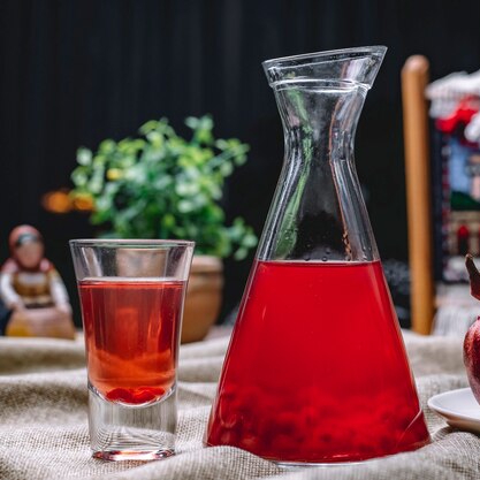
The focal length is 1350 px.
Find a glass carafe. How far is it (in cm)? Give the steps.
Position in the image: (317, 295)
Opposite edges: (317, 461), (324, 53)
Size in the image = √((324 - 317)² + (461 - 53)²) = 408 px
Real size ≈ 19.3 cm
Depth = focal length · real size / size in the image = 1350 · 19.3 / 408 = 63.9 cm
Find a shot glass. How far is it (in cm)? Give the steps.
Position in the image: (132, 341)
Opposite edges: (130, 240), (132, 458)
Size in the image = √((132 - 130)² + (458 - 240)²) = 218 px
Real size ≈ 10.5 cm
Depth = focal length · real size / size in the image = 1350 · 10.5 / 218 = 65.0 cm
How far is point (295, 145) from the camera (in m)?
0.653
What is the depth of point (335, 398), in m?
0.618
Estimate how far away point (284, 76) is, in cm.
63.8
